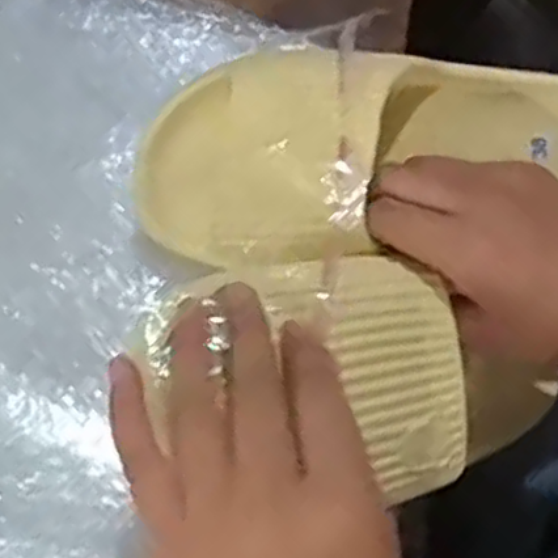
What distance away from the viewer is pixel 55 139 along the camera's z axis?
18.14 inches

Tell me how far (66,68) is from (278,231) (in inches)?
7.13

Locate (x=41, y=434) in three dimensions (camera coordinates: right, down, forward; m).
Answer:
(-0.111, 0.070, 0.422)

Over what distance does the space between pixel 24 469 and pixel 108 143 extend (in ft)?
0.537

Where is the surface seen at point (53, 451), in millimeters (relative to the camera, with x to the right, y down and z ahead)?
(-104, 77, 419)

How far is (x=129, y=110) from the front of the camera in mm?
462

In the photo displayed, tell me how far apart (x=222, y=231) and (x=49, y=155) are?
0.126 m

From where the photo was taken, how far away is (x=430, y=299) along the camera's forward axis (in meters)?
0.349

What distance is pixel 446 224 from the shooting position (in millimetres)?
343

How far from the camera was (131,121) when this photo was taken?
459mm

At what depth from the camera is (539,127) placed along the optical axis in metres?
0.398

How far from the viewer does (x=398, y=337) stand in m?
0.346

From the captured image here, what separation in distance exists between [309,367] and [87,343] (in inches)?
6.69

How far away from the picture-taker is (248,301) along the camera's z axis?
32.1cm

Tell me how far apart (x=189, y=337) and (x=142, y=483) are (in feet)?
0.168

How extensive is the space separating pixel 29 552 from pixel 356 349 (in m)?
0.170

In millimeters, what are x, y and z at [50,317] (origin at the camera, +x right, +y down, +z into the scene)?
(-113, 17, 439)

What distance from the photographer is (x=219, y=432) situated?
29.1cm
